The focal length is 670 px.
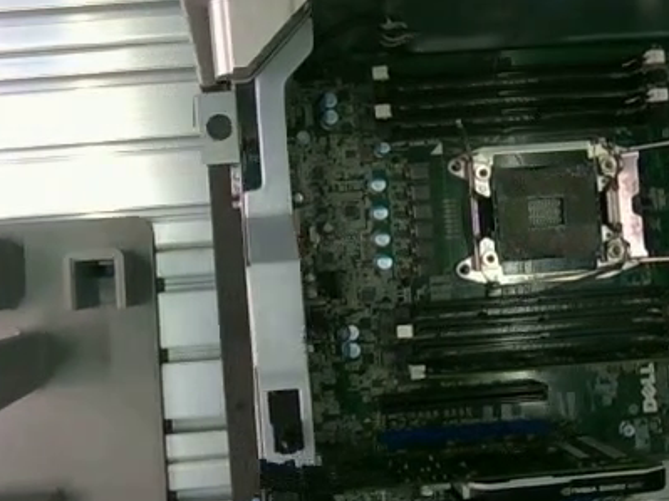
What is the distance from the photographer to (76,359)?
353mm

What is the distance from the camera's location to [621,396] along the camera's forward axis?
38.1 centimetres

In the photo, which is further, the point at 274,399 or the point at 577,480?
the point at 577,480

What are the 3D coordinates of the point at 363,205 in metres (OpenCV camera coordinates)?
(0.015, -0.025, 0.363)

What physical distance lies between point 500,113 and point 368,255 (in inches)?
4.20

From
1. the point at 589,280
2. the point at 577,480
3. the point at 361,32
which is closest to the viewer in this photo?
the point at 577,480

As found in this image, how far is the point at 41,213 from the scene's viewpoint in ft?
1.17

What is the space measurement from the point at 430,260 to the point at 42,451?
0.24 m

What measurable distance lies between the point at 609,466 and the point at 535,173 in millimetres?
153

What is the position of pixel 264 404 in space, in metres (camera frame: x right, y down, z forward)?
(-0.022, 0.048, 0.205)

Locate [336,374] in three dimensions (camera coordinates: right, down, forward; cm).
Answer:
(0.0, 6.6, 35.9)

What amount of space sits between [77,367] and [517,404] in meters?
0.24

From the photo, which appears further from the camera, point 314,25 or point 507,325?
point 507,325

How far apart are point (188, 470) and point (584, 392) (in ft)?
0.73

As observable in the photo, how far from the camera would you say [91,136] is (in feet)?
1.19

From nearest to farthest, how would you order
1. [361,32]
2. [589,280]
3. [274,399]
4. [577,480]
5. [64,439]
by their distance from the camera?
1. [274,399]
2. [577,480]
3. [361,32]
4. [64,439]
5. [589,280]

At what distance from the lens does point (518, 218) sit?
1.219 feet

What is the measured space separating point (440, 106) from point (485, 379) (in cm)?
15.0

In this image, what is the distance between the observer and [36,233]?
1.157 feet

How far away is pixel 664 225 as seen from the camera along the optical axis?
386mm

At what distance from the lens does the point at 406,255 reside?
365 mm

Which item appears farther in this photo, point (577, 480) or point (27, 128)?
point (27, 128)

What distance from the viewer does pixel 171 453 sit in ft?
1.19
